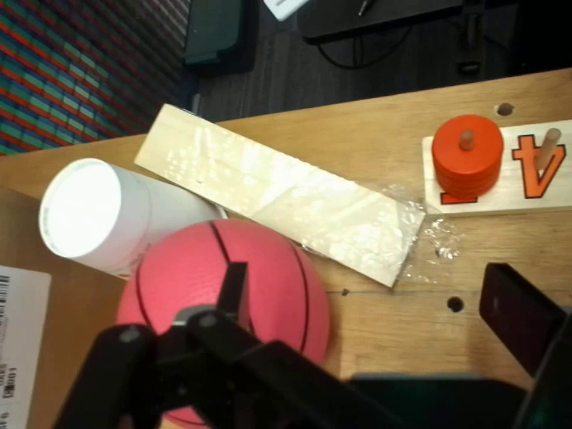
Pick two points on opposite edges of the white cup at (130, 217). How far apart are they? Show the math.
Actual size: about 6.4 cm
Endpoints: (111, 274), (145, 176)
Apparent size = sqrt((145 - 111)^2 + (274 - 176)^2) = 104 px
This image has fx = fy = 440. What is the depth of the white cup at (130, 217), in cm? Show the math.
Distance from the camera = focal length * actual size / apparent size = 440 * 6.4 / 104 = 27.1 cm
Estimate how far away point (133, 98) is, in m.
1.18
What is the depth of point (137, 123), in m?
1.19
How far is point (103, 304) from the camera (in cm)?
31.8
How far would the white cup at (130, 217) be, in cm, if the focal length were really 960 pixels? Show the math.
Distance from the camera = focal length * actual size / apparent size = 960 * 6.4 / 104 = 59.1 cm
